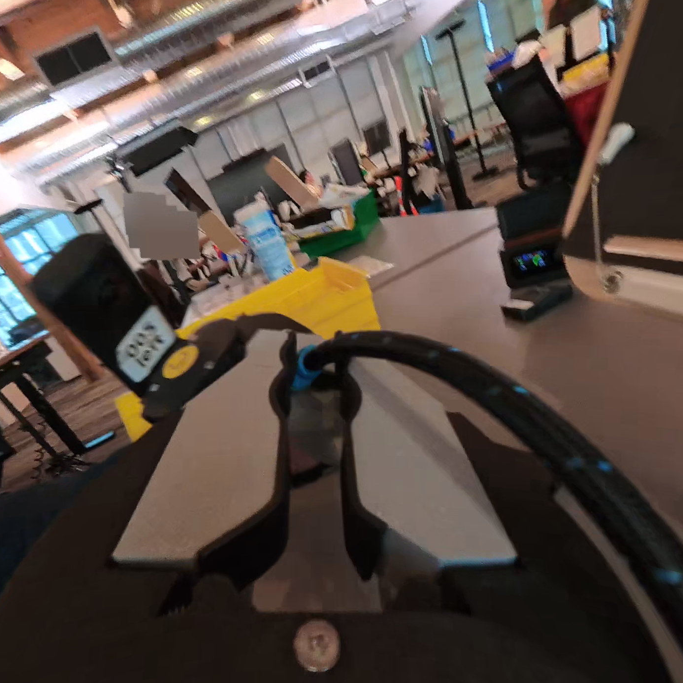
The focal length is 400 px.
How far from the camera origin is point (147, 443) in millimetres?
81

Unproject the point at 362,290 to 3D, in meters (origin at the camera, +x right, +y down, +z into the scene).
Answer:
(0.019, -0.048, 0.409)

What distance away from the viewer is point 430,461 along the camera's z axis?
8.1cm

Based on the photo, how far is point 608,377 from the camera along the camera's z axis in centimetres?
29.5

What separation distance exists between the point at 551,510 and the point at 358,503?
0.114 ft

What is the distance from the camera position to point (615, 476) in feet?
0.204

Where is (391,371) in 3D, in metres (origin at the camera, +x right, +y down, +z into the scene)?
(0.013, 0.009, 0.111)

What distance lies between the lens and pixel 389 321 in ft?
1.823

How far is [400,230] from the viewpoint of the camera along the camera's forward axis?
3.526 ft

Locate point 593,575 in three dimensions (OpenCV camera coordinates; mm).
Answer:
(39, 37, 62)

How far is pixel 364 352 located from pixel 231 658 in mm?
73

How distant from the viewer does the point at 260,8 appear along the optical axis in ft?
13.789

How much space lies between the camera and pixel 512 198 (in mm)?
495

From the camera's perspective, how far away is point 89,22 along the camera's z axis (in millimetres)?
4162
